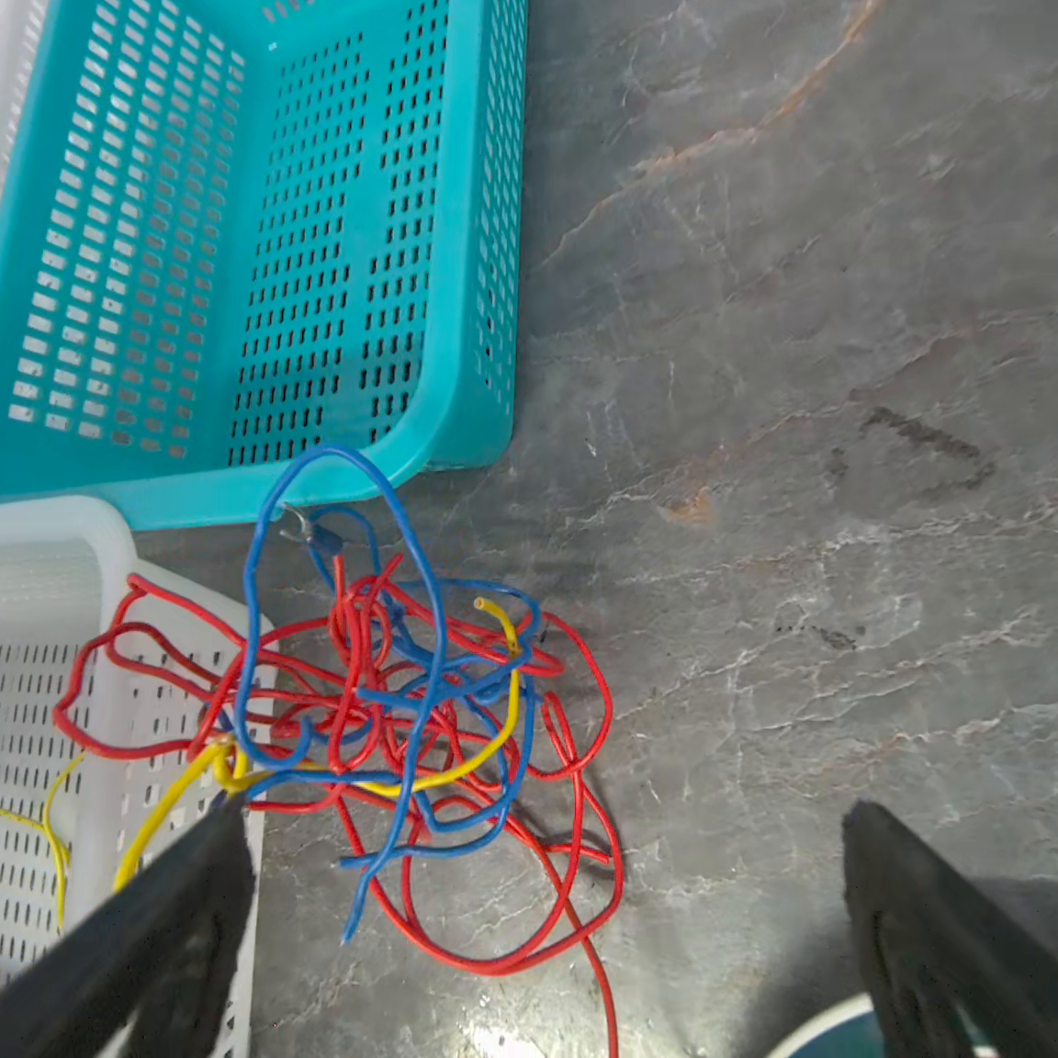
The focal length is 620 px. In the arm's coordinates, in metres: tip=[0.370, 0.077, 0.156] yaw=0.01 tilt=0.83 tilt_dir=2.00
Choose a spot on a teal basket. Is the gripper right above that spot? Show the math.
Teal basket: at (251, 287)
Going straight down, the gripper lands at: (703, 739)
Gap right in the image ≈ -0.248 m
Gap up in the image ≈ 0.230 m
Image right, in the arm's axes = (cos(yaw), sin(yaw)) = (cos(0.01), sin(0.01)) = (1.000, 0.010)
Image up, in the arm's axes = (-sin(yaw), cos(yaw)) = (-0.010, 1.000)
Move = gap right * image right + gap up * image up = -0.248 * (1.000, 0.010) + 0.230 * (-0.010, 1.000) = (-0.250, 0.228) m
New position = tip + move = (0.370, 0.077) + (-0.250, 0.228) = (0.120, 0.305) m
Distance to move = sqrt((-0.250)^2 + 0.228^2) = 0.338 m
Lined up (within 0.02 m)? 0.338 >= 0.02, so no
